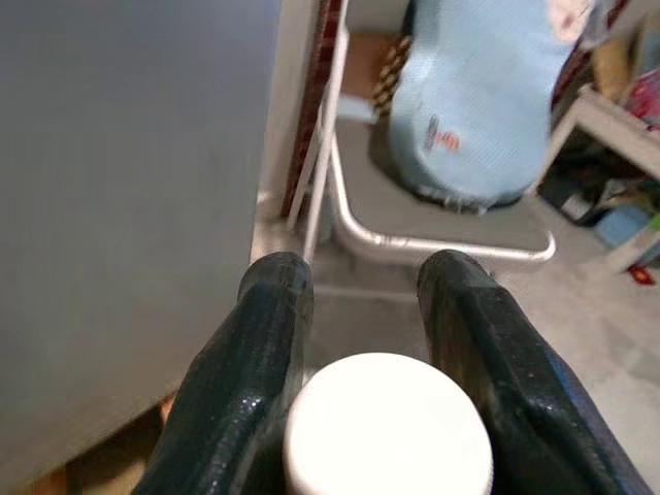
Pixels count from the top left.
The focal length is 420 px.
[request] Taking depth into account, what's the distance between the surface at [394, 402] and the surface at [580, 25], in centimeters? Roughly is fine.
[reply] 83 cm
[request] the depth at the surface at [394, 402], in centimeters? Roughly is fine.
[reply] 6 cm
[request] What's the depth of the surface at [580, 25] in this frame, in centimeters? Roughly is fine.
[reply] 67 cm
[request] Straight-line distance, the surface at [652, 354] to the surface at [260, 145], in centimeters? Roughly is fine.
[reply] 130 cm
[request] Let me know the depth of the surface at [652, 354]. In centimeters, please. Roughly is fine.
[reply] 115 cm
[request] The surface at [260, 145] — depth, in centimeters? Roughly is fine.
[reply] 38 cm
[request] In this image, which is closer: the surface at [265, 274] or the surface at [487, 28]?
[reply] the surface at [265, 274]
